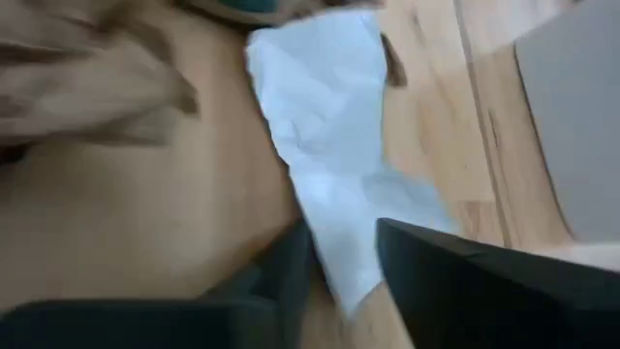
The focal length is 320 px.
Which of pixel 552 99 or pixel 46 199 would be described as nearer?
pixel 46 199

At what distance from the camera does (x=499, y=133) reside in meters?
0.197

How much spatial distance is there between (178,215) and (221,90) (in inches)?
1.41

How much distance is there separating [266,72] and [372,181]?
0.173ft

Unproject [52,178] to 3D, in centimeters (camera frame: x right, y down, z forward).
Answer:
(-5.1, 0.0, 6.2)

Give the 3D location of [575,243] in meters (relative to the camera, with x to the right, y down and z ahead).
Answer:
(0.205, 0.052, 0.241)

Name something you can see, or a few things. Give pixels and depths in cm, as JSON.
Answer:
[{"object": "wrapper", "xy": [329, 145], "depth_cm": 10.6}]

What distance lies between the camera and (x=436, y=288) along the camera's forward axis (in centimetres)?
6.7

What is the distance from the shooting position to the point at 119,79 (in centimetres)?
7.0

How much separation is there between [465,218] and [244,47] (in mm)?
127

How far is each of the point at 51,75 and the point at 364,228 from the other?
0.092 metres

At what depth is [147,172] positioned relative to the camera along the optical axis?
7.2 centimetres

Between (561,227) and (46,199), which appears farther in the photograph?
(561,227)

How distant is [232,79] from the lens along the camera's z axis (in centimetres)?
8.9

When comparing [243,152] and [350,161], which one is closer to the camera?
[243,152]

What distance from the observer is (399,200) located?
122 millimetres

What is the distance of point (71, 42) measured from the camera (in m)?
0.067

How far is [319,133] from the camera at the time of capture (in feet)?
0.343
